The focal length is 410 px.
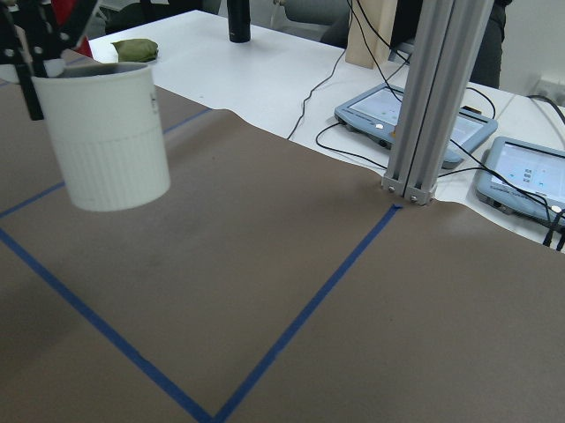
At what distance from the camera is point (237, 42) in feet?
4.34

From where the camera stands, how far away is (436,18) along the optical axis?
418 mm

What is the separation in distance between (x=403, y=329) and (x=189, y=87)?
871mm

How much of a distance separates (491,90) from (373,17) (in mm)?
368

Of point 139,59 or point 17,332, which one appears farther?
point 139,59

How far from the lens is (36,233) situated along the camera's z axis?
50.6 cm

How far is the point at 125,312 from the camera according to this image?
0.42 meters

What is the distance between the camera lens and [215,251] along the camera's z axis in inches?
19.20

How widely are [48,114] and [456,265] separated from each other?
43.1cm

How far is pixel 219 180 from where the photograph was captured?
1.950 ft

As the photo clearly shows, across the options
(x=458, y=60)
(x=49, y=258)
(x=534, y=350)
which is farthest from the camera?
(x=49, y=258)

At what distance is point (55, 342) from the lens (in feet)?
1.29

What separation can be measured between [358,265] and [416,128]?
0.594 ft

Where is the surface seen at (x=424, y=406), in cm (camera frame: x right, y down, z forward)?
(12.1, 17.0, 35.1)

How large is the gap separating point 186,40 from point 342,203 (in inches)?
40.59

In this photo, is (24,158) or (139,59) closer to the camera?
(24,158)

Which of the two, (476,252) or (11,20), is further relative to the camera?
(476,252)

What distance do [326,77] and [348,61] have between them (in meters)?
0.12

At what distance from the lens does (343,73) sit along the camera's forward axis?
1.14 metres

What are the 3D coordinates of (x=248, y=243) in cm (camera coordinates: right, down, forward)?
(-4.3, 4.1, 49.7)

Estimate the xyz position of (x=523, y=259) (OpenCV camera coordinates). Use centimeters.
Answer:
(28.4, 5.9, 48.2)

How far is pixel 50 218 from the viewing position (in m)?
0.53

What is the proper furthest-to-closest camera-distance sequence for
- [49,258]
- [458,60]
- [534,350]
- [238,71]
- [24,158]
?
1. [238,71]
2. [24,158]
3. [49,258]
4. [458,60]
5. [534,350]
